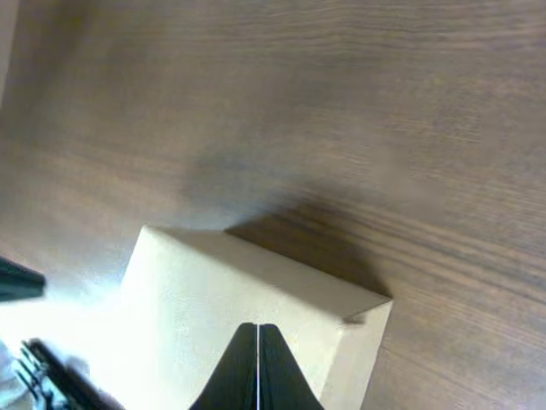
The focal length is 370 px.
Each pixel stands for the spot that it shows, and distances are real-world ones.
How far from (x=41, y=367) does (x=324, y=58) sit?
23.51 inches

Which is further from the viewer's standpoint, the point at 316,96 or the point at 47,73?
the point at 47,73

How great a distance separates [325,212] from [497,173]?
0.439 feet

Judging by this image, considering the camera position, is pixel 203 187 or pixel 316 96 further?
pixel 203 187

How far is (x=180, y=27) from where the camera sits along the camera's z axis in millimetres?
472

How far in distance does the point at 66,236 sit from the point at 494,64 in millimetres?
607

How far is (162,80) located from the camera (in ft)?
1.582

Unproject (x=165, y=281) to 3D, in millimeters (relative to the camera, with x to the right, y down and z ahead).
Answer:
(-87, 62, 294)

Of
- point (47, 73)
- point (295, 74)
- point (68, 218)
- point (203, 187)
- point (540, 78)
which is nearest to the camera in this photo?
point (540, 78)

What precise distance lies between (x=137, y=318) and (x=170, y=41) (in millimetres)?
357

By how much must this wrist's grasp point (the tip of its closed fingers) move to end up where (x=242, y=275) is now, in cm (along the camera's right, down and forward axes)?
(-1.7, 1.3, 15.8)

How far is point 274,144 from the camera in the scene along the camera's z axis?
1.217 feet

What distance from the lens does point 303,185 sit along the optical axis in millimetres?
349

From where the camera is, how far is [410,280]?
28.8 cm

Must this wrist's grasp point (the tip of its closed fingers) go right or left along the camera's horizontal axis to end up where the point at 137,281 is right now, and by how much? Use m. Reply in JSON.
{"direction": "left", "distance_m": 0.114}

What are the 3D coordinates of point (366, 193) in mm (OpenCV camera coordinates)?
(78, -10, 314)

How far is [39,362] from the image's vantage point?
0.561 m

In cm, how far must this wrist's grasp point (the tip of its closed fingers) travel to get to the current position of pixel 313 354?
13.5

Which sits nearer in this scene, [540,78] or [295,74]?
[540,78]

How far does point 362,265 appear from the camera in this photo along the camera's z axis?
0.310 m

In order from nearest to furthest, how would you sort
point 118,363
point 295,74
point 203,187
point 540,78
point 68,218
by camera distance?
point 540,78 < point 118,363 < point 295,74 < point 203,187 < point 68,218

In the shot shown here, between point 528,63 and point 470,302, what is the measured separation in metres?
0.170

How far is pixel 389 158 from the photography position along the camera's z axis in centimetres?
30.6

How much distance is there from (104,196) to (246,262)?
343 millimetres

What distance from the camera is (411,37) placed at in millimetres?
304

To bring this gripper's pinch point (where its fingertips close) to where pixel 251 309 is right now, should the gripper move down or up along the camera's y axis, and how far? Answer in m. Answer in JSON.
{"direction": "down", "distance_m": 0.034}

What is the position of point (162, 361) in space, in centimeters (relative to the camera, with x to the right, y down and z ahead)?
(-8.8, 12.3, 28.7)
